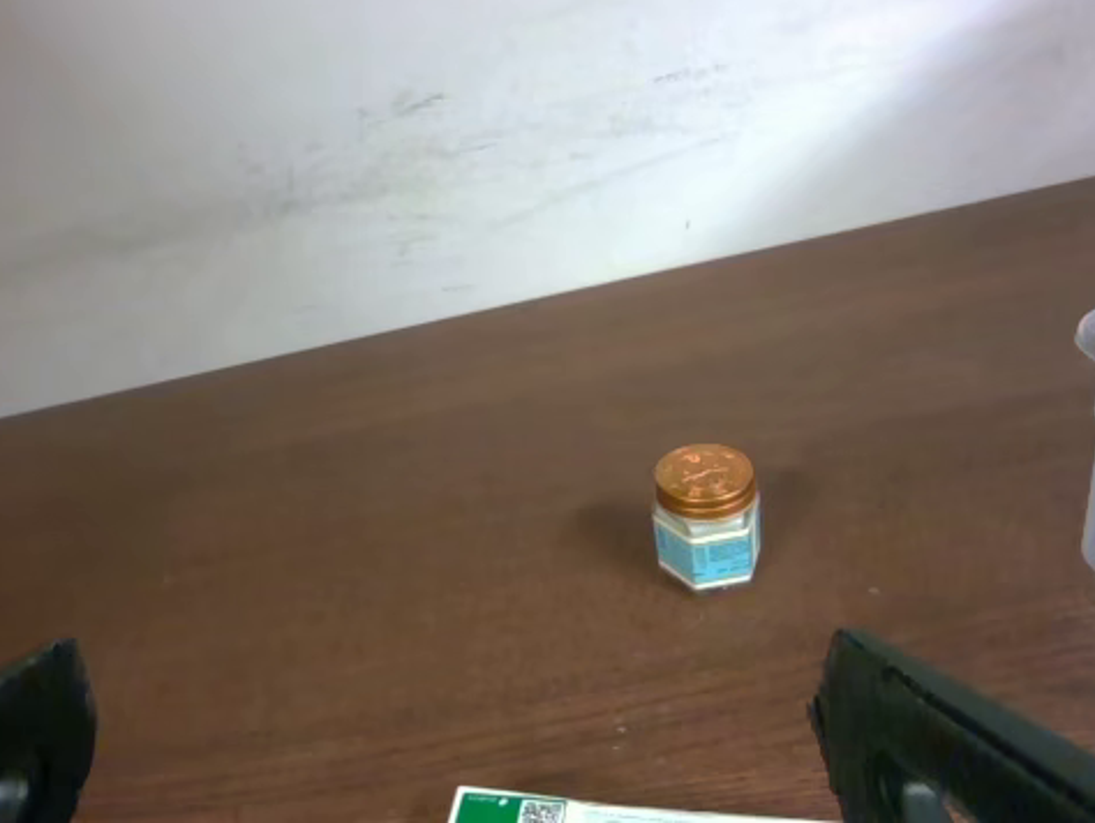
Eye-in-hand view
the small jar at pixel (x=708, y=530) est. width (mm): 41
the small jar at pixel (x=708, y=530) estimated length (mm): 60
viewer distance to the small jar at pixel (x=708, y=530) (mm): 299
